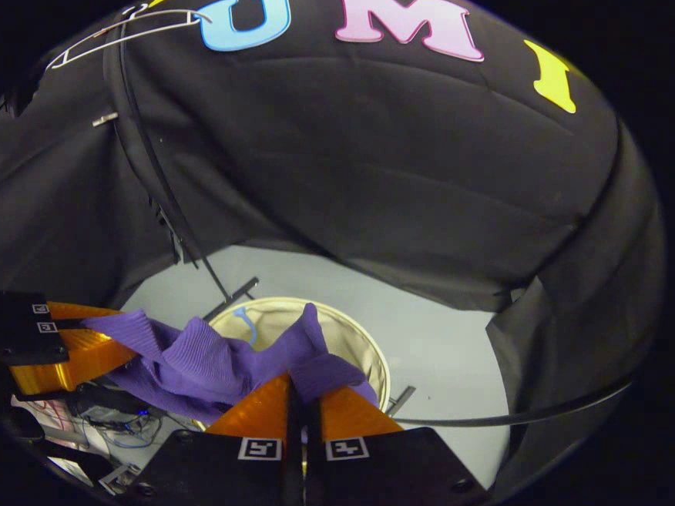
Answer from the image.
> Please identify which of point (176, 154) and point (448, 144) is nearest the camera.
point (448, 144)
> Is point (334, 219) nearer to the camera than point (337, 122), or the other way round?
point (337, 122)
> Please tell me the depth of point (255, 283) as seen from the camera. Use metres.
0.92
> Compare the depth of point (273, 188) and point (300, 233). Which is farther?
point (300, 233)
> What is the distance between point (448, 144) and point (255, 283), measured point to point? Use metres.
0.85
